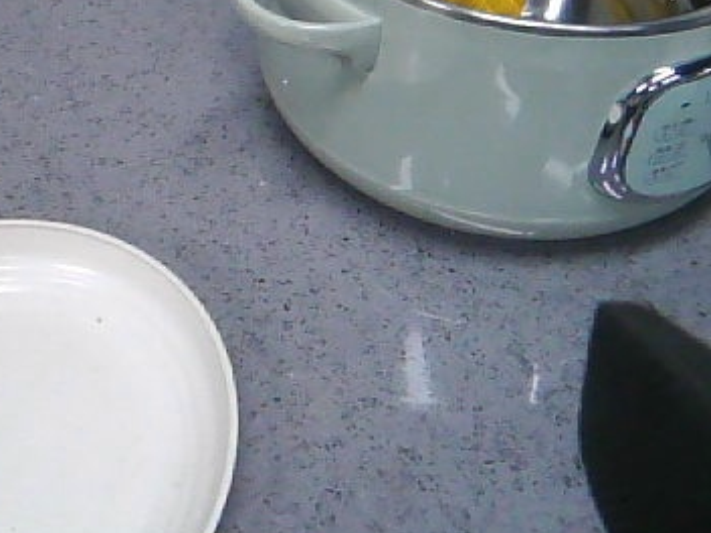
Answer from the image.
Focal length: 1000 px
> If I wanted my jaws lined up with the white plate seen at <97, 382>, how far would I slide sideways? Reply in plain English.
It comes to 6.7 centimetres to the left.
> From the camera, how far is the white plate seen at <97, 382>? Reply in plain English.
Estimated at 39.8 centimetres.
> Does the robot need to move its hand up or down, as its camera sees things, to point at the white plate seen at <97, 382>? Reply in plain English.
Down, in its own frame.
